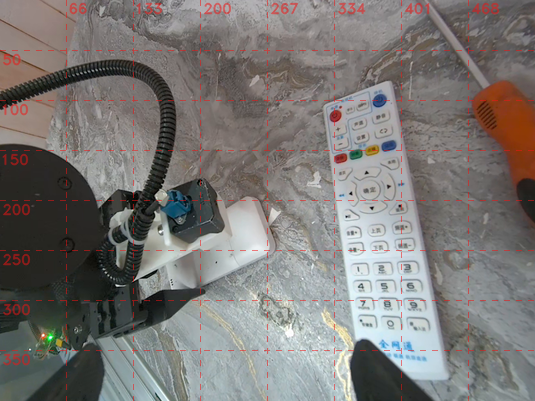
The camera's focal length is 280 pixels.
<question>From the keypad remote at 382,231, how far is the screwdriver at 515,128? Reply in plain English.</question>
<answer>From the keypad remote at 382,231 to the screwdriver at 515,128 it is 3.4 inches.</answer>
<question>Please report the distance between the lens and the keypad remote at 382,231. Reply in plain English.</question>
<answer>The z-distance from the camera to the keypad remote at 382,231 is 7.8 inches.</answer>
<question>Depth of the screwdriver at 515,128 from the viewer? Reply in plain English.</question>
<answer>The distance between the lens and the screwdriver at 515,128 is 6.9 inches.</answer>
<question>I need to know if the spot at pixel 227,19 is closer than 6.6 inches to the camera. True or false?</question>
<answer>false</answer>
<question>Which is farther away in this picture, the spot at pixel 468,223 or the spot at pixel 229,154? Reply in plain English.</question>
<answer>As for the spot at pixel 468,223 and the spot at pixel 229,154, the farther away is the spot at pixel 229,154.</answer>
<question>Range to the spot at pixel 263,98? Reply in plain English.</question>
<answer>The spot at pixel 263,98 is at a depth of 10.9 inches.</answer>
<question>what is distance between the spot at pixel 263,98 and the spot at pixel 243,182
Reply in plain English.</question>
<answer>The estimated distance from the spot at pixel 243,182 to the spot at pixel 263,98 is 3.2 inches.</answer>
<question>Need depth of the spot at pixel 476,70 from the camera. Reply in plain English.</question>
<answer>The estimated depth of the spot at pixel 476,70 from the camera is 7.7 inches.</answer>
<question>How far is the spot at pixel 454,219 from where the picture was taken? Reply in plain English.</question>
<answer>The range from the camera to the spot at pixel 454,219 is 7.9 inches.</answer>
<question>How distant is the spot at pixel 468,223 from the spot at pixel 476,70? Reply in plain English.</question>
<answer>A straight line from the spot at pixel 476,70 to the spot at pixel 468,223 would be 3.5 inches long.</answer>
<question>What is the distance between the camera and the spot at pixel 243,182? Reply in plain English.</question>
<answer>The distance from the camera to the spot at pixel 243,182 is 11.0 inches.</answer>
